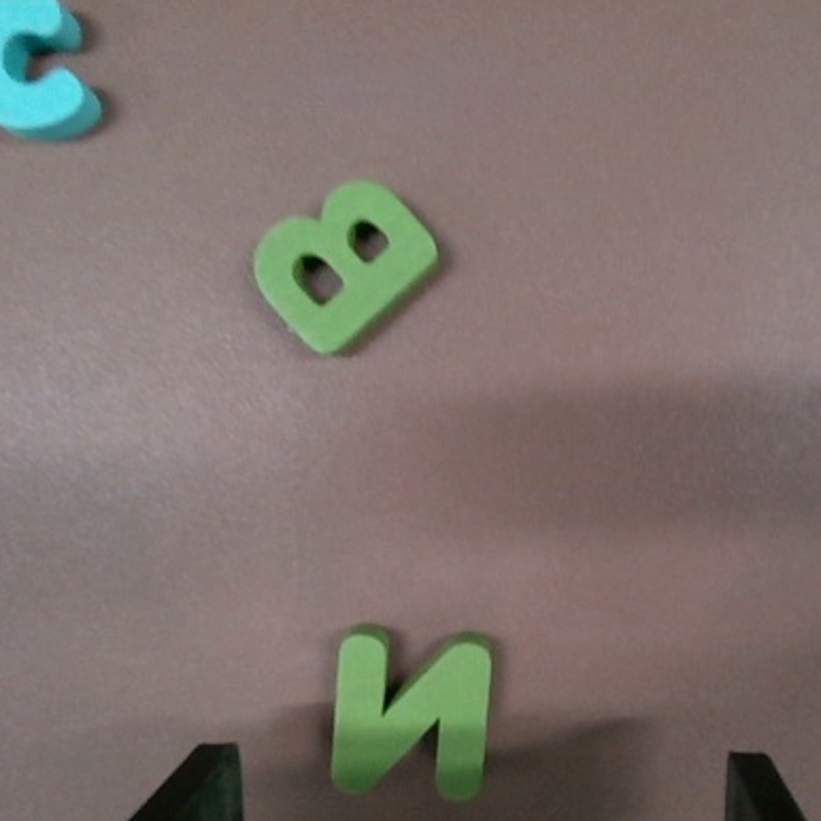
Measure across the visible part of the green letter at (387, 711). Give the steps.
Actual size ~ 3.0 cm
Edges: (334, 708), (487, 718)
Size in pixels = sqrt((487 - 334)**2 + (718 - 708)**2) = 153 px
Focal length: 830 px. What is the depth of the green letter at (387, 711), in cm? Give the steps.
Distance = focal length * actual size / size in pixels = 830 * 3.0 / 153 = 16.3 cm
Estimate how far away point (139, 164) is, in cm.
15.9
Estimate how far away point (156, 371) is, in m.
0.162
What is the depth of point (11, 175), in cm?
15.8
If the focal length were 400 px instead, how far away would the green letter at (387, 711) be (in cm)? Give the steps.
Distance = focal length * actual size / size in pixels = 400 * 3.0 / 153 = 7.8 cm
